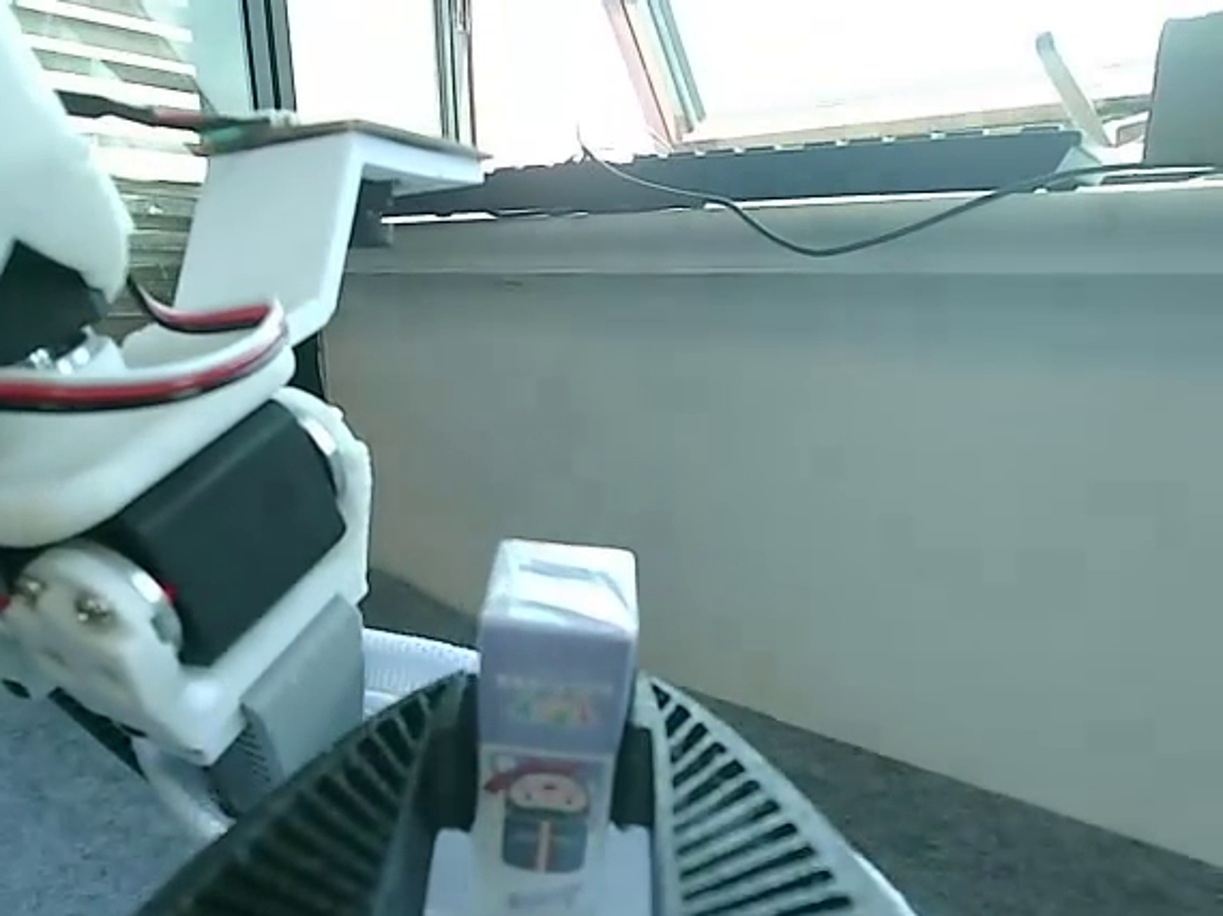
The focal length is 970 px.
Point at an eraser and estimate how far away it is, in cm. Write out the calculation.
Location: (558, 623)
Edge pixels: (480, 728), (624, 733)
Span in pixels = sqrt((624 - 480)^2 + (733 - 728)^2) = 144 px
Physical span: about 1.7 cm
Depth = focal length * physical span / span in pixels = 970 * 1.7 / 144 = 11.5 cm
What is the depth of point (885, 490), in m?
0.454
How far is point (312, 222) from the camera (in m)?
0.161
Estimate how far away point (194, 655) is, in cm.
13.6
